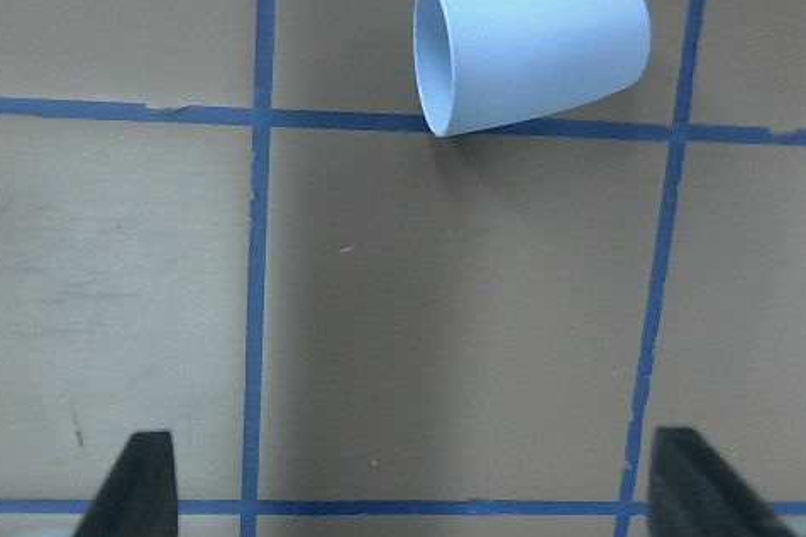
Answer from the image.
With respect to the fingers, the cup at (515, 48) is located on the right.
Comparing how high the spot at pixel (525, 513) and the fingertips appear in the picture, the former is lower.
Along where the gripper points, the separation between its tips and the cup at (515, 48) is 24 cm.
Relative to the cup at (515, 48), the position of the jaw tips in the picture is lower.
